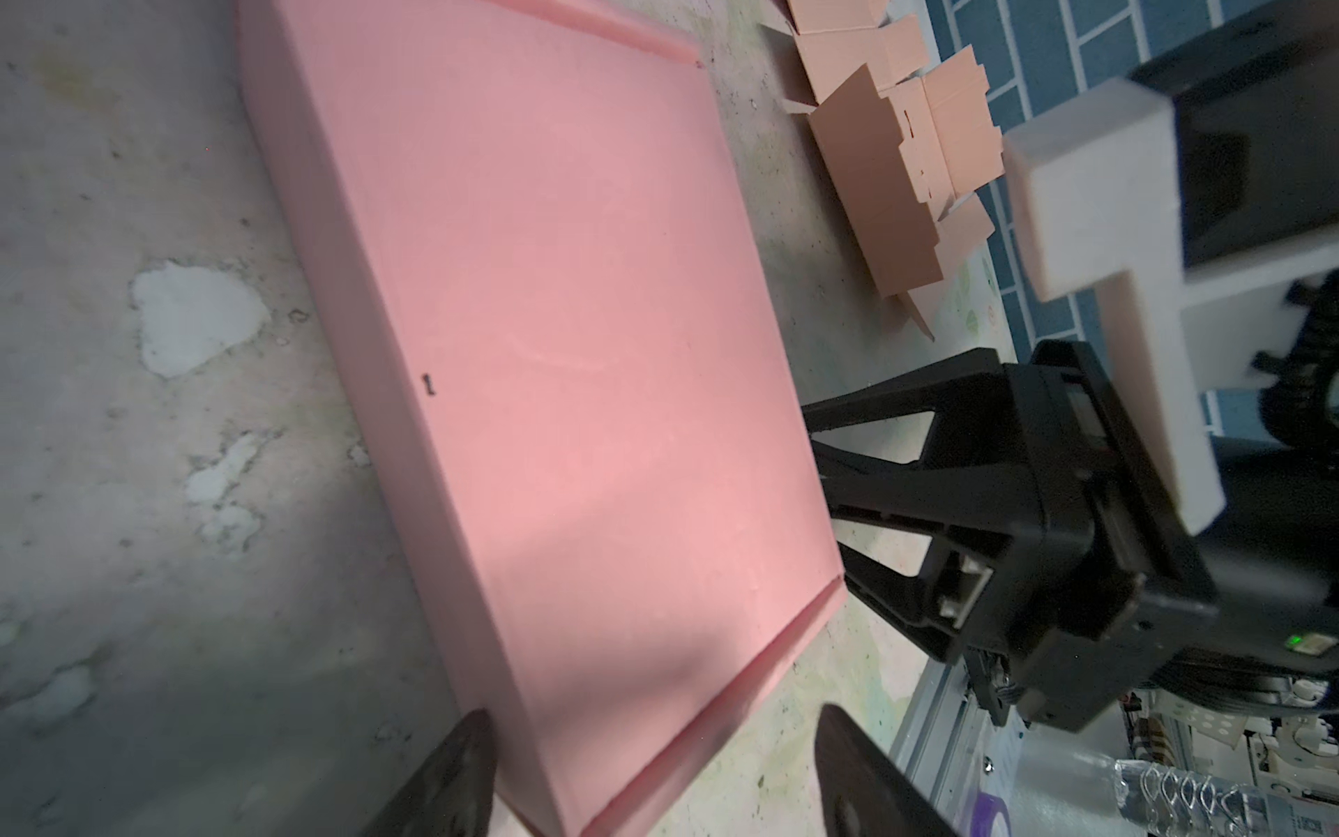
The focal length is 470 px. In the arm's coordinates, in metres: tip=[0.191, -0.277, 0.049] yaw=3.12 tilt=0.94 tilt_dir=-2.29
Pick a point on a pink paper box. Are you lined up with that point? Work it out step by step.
Pink paper box: pixel (495, 149)
Where the gripper would land if lowered straight down: (647, 729)
Error right in the image ≈ -0.038 m
Error up in the image ≈ 0.103 m
Image right, in the arm's axes = (cos(yaw), sin(yaw)) = (cos(3.12), sin(3.12)) = (-1.000, 0.022)
Image up, in the arm's axes = (-sin(yaw), cos(yaw)) = (-0.022, -1.000)
Move = error right × image right + error up × image up = -0.038 × (-1.000, 0.022) + 0.103 × (-0.022, -1.000) = (0.036, -0.104) m
Target = tip + move = (0.191, -0.277) + (0.036, -0.104) = (0.227, -0.381) m
Distance to move = √(0.036² + (-0.104)²) = 0.110 m
Lined up (within 0.02 m)? 0.110 ≥ 0.02, so no
